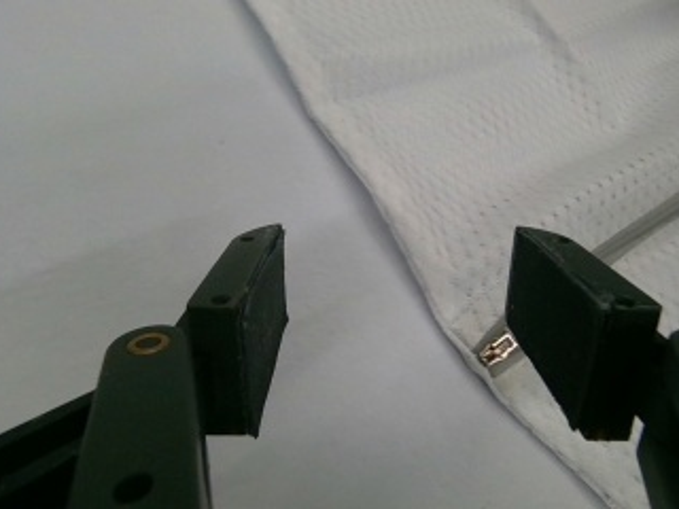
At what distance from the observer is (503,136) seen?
0.20 m

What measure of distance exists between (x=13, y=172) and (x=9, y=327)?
0.05 m

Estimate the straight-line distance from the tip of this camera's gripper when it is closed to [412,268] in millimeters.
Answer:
53

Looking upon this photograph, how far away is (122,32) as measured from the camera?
173 millimetres

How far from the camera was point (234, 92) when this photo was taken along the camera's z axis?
175 mm

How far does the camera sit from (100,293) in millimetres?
135

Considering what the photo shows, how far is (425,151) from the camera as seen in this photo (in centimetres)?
18.3

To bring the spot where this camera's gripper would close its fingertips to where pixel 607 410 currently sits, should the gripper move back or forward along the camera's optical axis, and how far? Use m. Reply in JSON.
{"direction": "back", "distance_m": 0.036}

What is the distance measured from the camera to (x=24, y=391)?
0.397 ft

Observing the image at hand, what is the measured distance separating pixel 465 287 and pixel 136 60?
0.475 feet

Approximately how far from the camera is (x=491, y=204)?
179mm

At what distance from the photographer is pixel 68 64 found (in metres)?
0.16

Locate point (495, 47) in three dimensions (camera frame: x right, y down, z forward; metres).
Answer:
(0.075, -0.099, 0.217)

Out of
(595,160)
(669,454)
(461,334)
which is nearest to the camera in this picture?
(669,454)

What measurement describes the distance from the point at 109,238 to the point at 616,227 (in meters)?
0.19

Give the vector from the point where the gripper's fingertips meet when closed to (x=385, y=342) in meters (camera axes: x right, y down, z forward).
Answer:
(0.002, 0.027, 0.039)

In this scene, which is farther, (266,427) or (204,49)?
(204,49)

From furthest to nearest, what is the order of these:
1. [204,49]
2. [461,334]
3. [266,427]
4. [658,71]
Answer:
1. [658,71]
2. [204,49]
3. [461,334]
4. [266,427]

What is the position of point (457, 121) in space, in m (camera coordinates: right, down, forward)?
(0.050, -0.056, 0.194)

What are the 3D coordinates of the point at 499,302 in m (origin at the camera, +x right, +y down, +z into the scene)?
(0.056, 0.017, 0.160)

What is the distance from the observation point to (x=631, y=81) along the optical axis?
236 mm

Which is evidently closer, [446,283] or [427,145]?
[446,283]

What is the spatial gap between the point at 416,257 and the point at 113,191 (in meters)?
0.10

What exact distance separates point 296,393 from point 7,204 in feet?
0.34

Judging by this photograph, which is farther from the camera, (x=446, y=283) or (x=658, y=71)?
(x=658, y=71)

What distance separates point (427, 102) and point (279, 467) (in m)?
0.15

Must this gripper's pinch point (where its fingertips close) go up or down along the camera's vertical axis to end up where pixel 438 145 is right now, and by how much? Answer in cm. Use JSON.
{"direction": "up", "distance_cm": 4.6}
